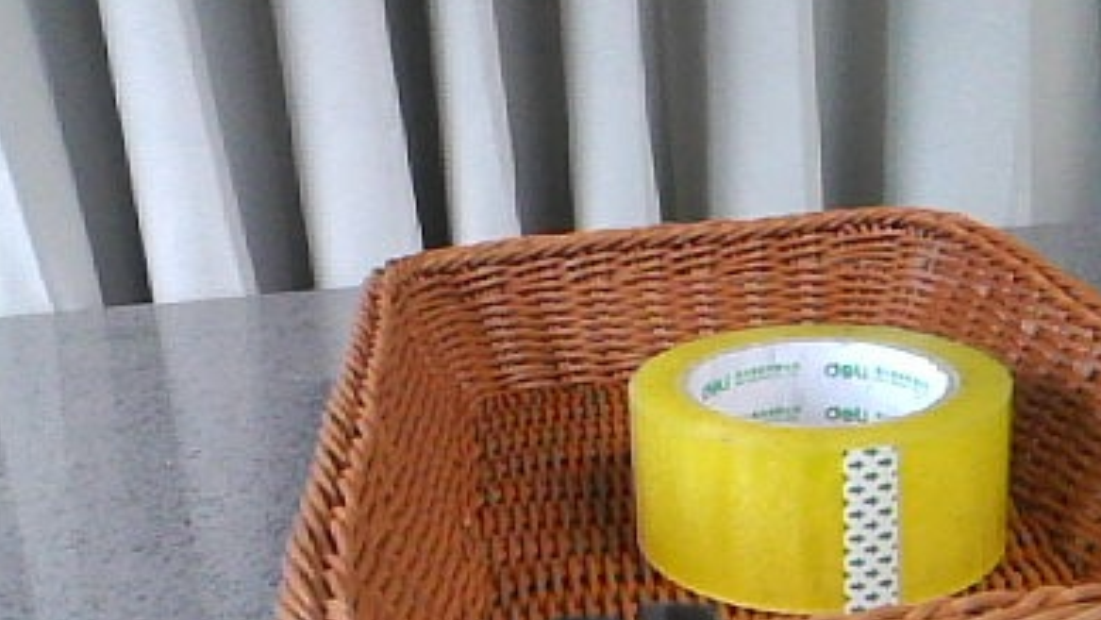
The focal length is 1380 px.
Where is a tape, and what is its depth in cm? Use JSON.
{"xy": [819, 465], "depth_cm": 35.1}
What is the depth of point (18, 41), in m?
0.701
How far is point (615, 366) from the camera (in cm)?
55.4
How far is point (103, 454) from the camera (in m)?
0.537
